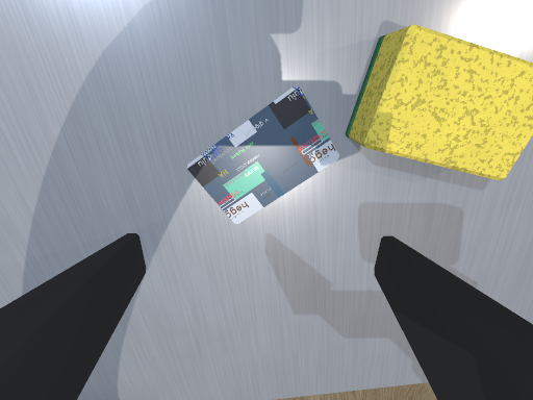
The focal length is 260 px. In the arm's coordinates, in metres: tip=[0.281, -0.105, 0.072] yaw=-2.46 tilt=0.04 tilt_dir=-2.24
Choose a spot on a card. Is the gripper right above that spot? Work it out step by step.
Card: pixel (264, 156)
Spot straight below the gripper: (257, 176)
Gap right in the image ≈ 0.004 m
Gap up in the image ≈ 0.013 m
Image right, in the arm's axes = (cos(yaw), sin(yaw)) = (cos(-2.46), sin(-2.46)) = (-0.777, -0.630)
Image up, in the arm's axes = (-sin(yaw), cos(yaw)) = (0.630, -0.777)
Move = gap right * image right + gap up * image up = 0.004 * (-0.777, -0.630) + 0.013 * (0.630, -0.777) = (0.005, -0.013) m
Goal = tip + move = (0.281, -0.105) + (0.005, -0.013) = (0.286, -0.118) m
Length of the move = sqrt(0.005^2 + (-0.013)^2) = 0.014 m
Lined up (within 0.02 m)? 0.014 < 0.02, so yes
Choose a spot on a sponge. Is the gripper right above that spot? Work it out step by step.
Sponge: pixel (445, 103)
Spot straight below the gripper: (257, 176)
Gap right in the image ≈ 0.092 m
Gap up in the image ≈ 0.049 m
Image right, in the arm's axes = (cos(yaw), sin(yaw)) = (cos(-2.46), sin(-2.46)) = (-0.777, -0.630)
Image up, in the arm's axes = (-sin(yaw), cos(yaw)) = (0.630, -0.777)
Move = gap right * image right + gap up * image up = 0.092 * (-0.777, -0.630) + 0.049 * (0.630, -0.777) = (-0.041, -0.096) m
Goal = tip + move = (0.281, -0.105) + (-0.041, -0.096) = (0.240, -0.201) m
Length of the move = sqrt((-0.041)^2 + (-0.096)^2) = 0.104 m
Lined up (within 0.02 m)? 0.104 >= 0.02, so no
